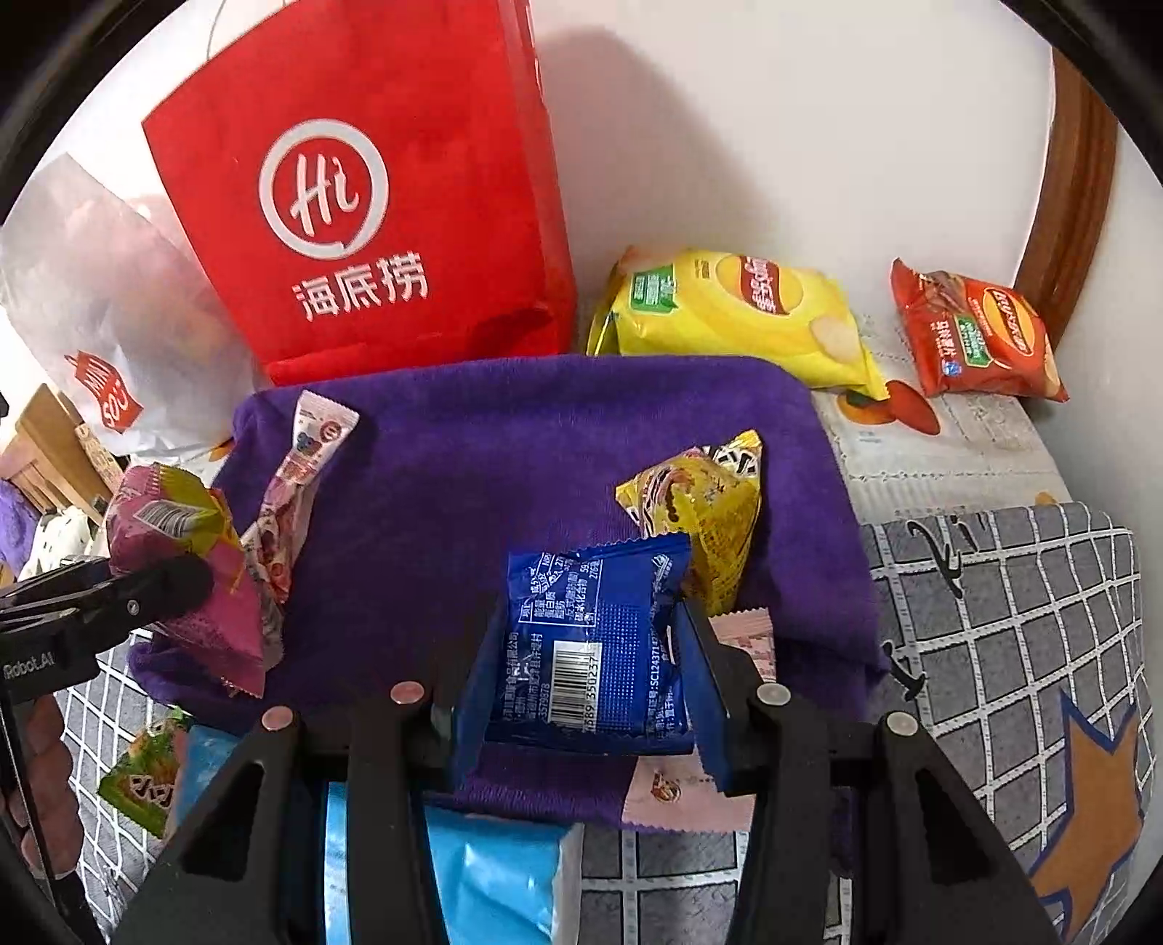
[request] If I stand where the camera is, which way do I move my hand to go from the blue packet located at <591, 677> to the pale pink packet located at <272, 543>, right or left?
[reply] left
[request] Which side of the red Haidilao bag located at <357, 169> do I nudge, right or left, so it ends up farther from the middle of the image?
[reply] right
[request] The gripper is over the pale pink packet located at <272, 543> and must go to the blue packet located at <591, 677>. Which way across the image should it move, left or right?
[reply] right
